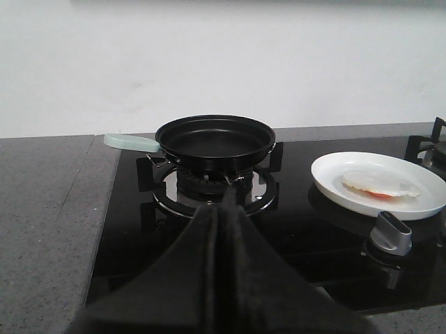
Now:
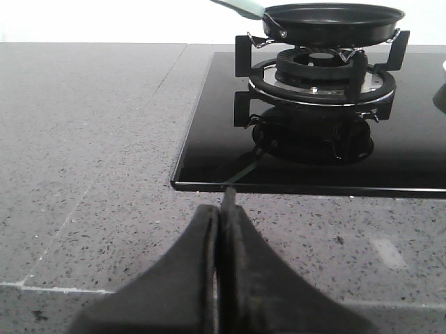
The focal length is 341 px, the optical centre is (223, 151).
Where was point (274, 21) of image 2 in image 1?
[169, 153]
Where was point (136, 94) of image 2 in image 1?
[39, 218]
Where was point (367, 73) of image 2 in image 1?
[255, 173]
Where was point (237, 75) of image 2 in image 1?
[141, 191]
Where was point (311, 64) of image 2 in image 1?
[207, 176]
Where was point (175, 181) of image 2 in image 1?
out of view
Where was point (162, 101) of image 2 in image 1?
[66, 226]
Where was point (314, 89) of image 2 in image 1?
[209, 202]
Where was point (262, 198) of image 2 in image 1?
out of view
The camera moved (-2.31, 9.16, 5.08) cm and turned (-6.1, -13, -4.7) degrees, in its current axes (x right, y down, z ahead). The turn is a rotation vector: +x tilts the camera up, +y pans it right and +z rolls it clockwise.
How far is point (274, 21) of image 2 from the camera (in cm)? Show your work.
Match in image 1: (169, 153)
Lens distortion: small
Without the rotation = (169, 153) rotated by (6.1, 13, 4.7) degrees = (248, 115)
Parallax in y = 115 − 21 = 94 px
Pixels from centre = 115 − 151 = -36 px
Depth = (focal length × move down − pixels from centre × move ahead) / parallax = (341 × 9.16 − (-36) × 5.08) / 94 = (3123.56 − (-182.88)) / 94 = 3306.44 / 94 = 35.2 cm
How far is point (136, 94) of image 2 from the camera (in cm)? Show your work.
Match in image 1: (39, 218)
Lens distortion: small
Without the rotation = (39, 218) rotated by (6.1, 13, 4.7) degrees = (128, 166)
Parallax in y = 166 − 94 = 72 px
Pixels from centre = 166 − 151 = 15 px
Depth = (focal length × move down − pixels from centre × move ahead) / parallax = (341 × 9.16 − 15 × 5.08) / 72 = (3123.56 − 76.2) / 72 = 3047.36 / 72 = 42.3 cm
